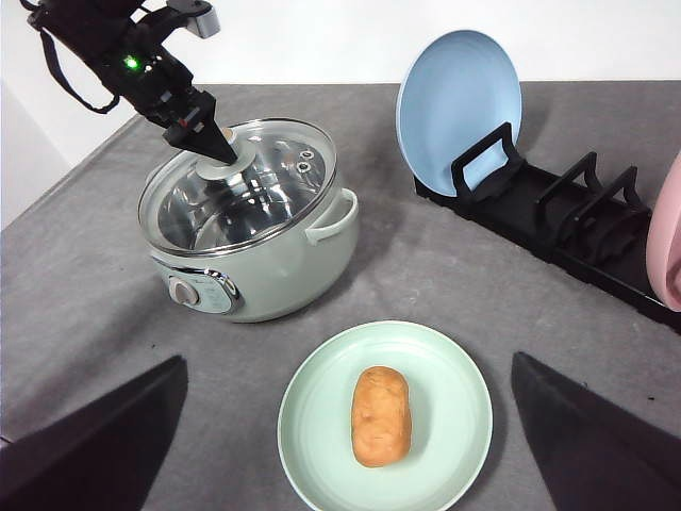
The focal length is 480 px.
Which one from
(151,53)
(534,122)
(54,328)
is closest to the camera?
(151,53)

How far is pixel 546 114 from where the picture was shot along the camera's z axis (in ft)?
2.434

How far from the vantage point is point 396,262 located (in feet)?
1.985

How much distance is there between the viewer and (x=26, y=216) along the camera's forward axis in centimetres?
89.0

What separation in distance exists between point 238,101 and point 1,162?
91.6 cm

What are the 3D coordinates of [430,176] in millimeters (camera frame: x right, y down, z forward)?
(102, -99, 612)

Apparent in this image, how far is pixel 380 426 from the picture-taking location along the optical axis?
0.409m

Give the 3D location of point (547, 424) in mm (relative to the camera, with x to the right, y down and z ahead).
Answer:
(43, 37, 106)

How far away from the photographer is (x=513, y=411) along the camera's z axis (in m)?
0.446

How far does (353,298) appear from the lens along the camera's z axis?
0.580m

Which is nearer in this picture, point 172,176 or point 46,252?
point 172,176

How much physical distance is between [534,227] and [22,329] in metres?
0.697

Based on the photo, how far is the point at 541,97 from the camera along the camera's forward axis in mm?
777

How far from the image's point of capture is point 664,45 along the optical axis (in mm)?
708

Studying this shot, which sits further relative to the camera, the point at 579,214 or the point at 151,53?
the point at 579,214

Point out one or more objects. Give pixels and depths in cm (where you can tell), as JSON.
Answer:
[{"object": "light blue plate", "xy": [460, 101], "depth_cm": 62.9}, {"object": "black dish rack", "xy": [553, 218], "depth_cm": 57.6}, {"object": "tabletop", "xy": [447, 267], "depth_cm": 58.1}, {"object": "potato", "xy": [382, 416], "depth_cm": 41.4}, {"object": "green plate", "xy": [320, 437], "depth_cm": 46.2}, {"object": "glass lid", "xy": [242, 184]}]

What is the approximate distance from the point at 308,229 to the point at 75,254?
1.570ft

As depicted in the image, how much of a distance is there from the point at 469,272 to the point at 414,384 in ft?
0.526
